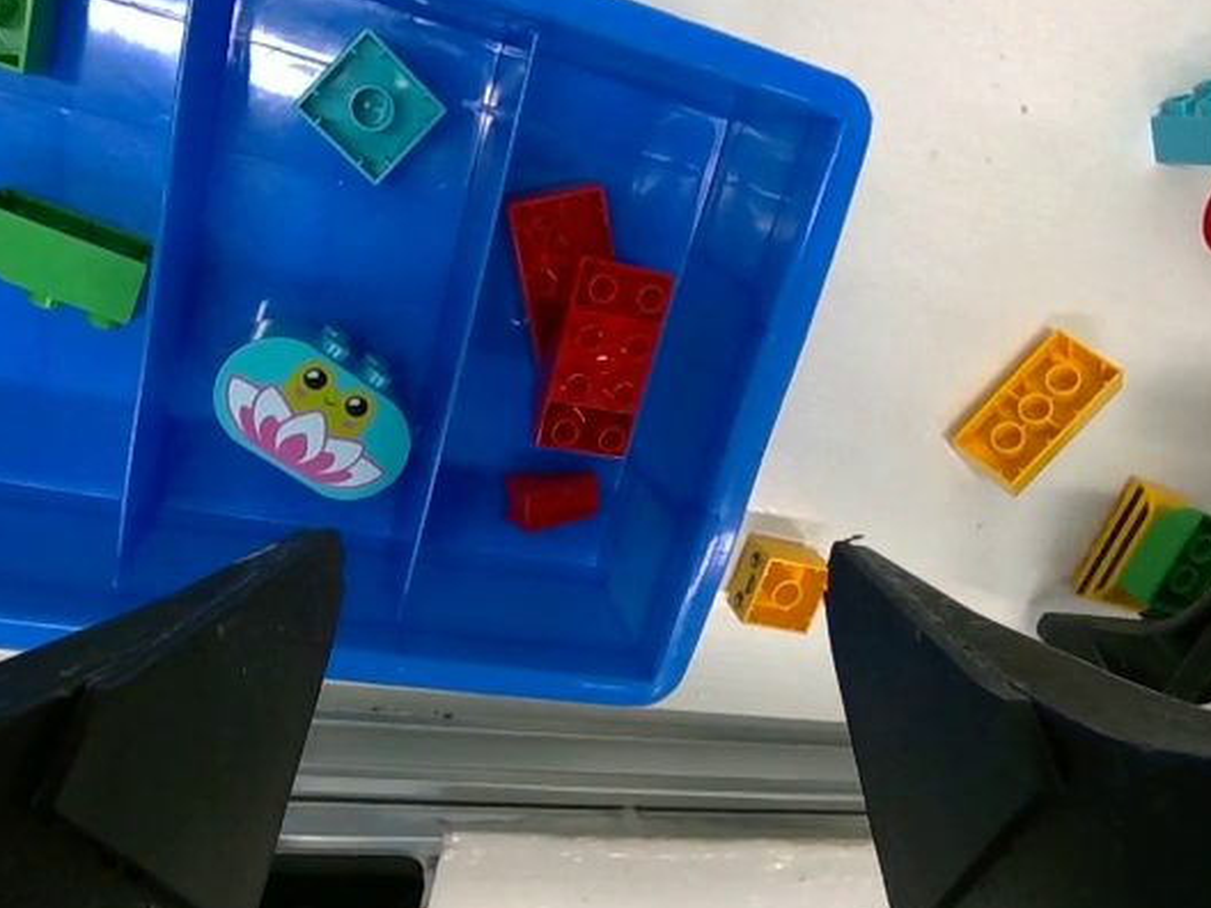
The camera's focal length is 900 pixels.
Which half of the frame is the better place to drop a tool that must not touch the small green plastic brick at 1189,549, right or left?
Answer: left
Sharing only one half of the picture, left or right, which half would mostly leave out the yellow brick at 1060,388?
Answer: left
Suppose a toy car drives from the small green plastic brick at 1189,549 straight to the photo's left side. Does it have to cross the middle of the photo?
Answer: yes
